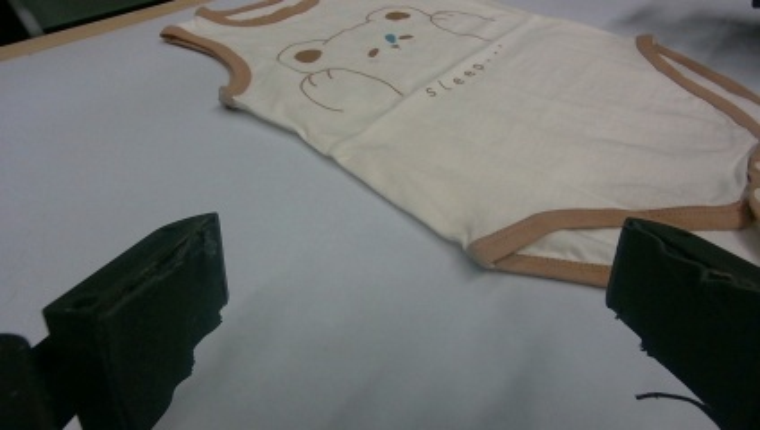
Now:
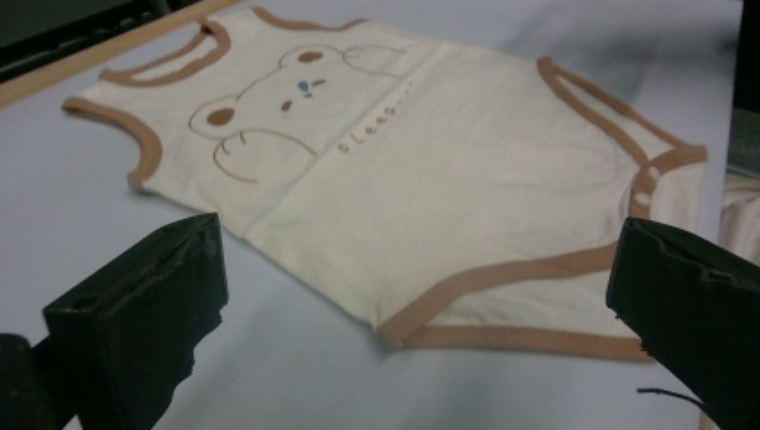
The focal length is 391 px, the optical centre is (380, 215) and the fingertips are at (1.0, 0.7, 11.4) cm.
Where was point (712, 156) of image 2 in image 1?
out of view
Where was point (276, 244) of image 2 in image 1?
[362, 163]
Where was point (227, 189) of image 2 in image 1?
[313, 113]
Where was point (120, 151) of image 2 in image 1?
[212, 73]
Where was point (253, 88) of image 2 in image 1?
[341, 36]
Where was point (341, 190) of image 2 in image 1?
[428, 127]
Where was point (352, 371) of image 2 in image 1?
[438, 282]
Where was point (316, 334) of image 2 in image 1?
[401, 244]
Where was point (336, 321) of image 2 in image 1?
[422, 237]
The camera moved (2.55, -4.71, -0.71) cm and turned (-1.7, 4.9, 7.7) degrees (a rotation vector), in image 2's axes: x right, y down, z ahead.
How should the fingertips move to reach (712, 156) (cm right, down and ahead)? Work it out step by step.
Same point in image 1: out of view, so can't triangulate
Depth ~ 25.5 cm
Right of the camera ~ 22.0 cm
Down from the camera ~ -3.9 cm
From the fingertips = (right, down, depth) - fingertips = (22.0, -3.9, 25.5) - (1.0, 0.7, 11.4) = (21.0, -4.6, 14.1) cm
Would the fingertips close on that exact spot? no
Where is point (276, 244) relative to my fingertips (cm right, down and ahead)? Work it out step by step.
Same point in image 1: (362, 163)
Lens distortion: small
Without the rotation = (362, 163) rotated by (1.7, -4.9, -7.7) degrees = (321, 156)
Shift in y = 156 - 244 = -88 px
Pixels from centre = 156 - 215 = -59 px
Depth = (focal length * move down - pixels from centre * move ahead) / shift = (391 * (-4.71) - (-59) * (-0.71)) / (-88) = (-1841.61 - 41.89) / (-88) = -1883.5 / (-88) = 21.4 cm
Right of the camera = (x - centre x) * depth / focal length = (276 - 380) * 21.4 / 391 = -5.7 cm
Down from the camera = (y - centre y) * depth / focal length = (244 - 215) * 21.4 / 391 = 1.6 cm
From the fingertips = (right, down, depth) - fingertips = (-5.7, 1.6, 21.4) - (1.0, 0.7, 11.4) = (-6.7, 0.9, 10.0) cm
Would the fingertips close on that exact spot? no
